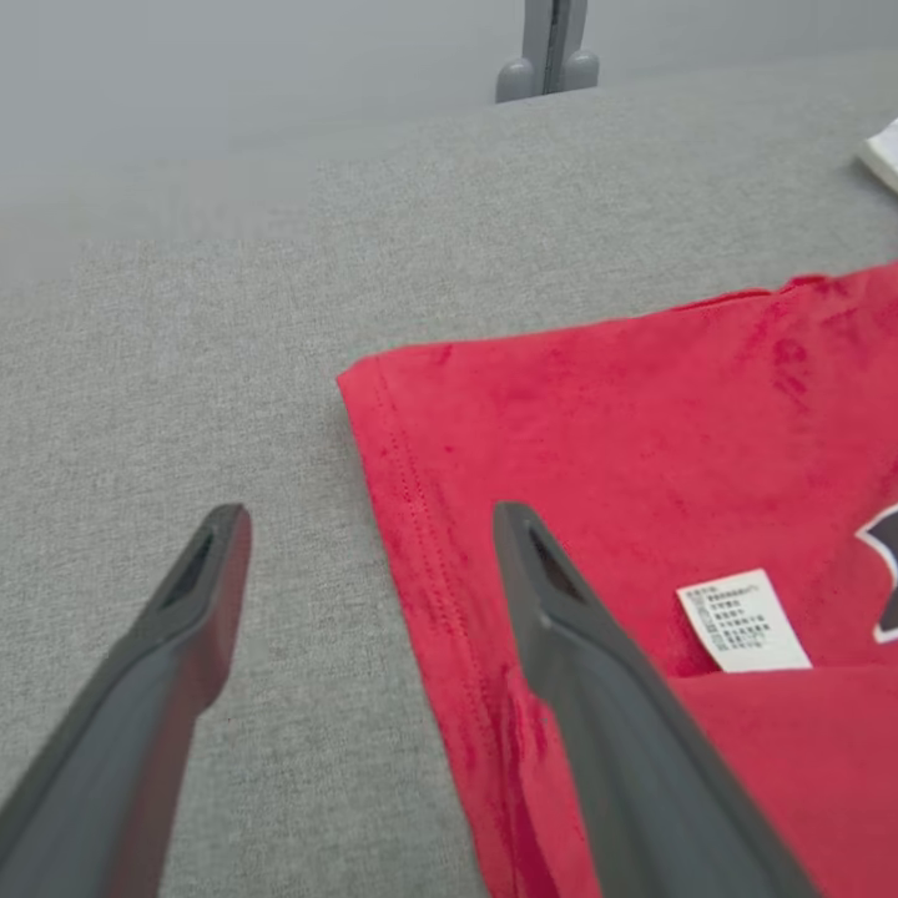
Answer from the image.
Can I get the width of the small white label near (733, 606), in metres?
Around 0.025 m, I'd say.
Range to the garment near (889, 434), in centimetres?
I'd say 19.8 cm.
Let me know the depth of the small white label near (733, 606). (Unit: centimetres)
Around 17.5 cm.
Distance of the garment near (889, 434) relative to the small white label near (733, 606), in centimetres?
It's about 8.6 cm.
